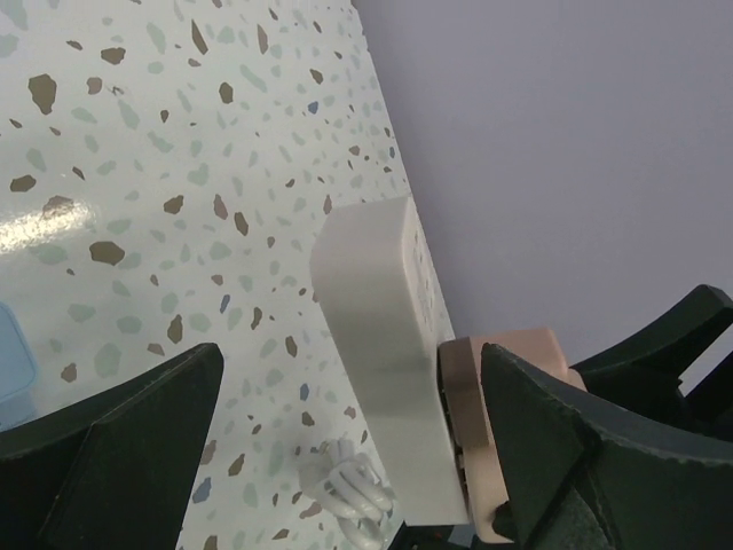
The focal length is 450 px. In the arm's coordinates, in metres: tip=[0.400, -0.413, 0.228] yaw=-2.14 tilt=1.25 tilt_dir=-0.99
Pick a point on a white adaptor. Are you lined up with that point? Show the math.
White adaptor: at (372, 274)
Where the gripper would land if lowered vertically: (91, 361)
Error right in the picture ~ -0.007 m, after correcting for the viewing angle (in raw pixels, the point is right of the landing spot)
Error up in the picture ~ 0.023 m
Picture right, in the arm's axes = (cos(yaw), sin(yaw)) = (cos(-2.14), sin(-2.14)) = (-0.539, -0.842)
Picture up, in the arm's axes = (-sin(yaw), cos(yaw)) = (0.842, -0.539)
Move = error right * picture right + error up * picture up = -0.007 * (-0.539, -0.842) + 0.023 * (0.842, -0.539) = (0.023, -0.007) m
Target = tip + move = (0.400, -0.413) + (0.023, -0.007) = (0.423, -0.420) m
Length of the move = sqrt(0.023**2 + (-0.007)**2) = 0.024 m
Lined up (within 0.02 m)? 0.024 >= 0.02, so no
